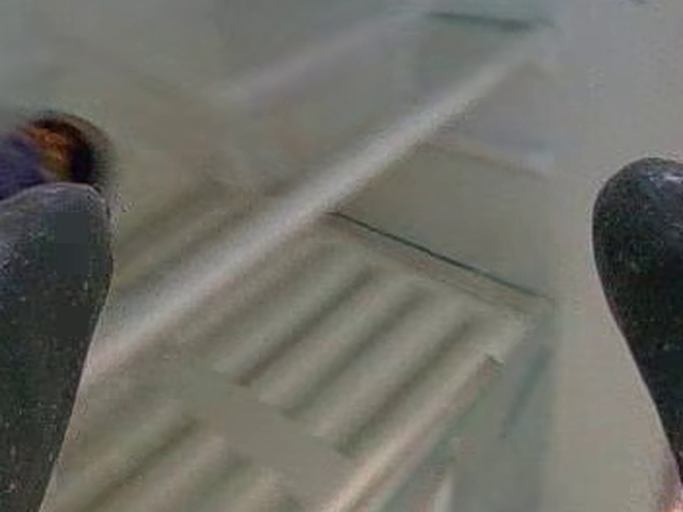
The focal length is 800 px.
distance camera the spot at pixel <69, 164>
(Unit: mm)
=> The camera is 282 mm from the spot at pixel <69, 164>.
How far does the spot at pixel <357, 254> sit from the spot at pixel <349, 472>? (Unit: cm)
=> 16.6 cm or so.
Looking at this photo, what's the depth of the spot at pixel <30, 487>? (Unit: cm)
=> 8.1 cm, roughly.
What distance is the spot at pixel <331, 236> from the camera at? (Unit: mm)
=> Looks like 535 mm.
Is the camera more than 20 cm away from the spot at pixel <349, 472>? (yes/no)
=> Yes.
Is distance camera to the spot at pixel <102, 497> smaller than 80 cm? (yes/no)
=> Yes.
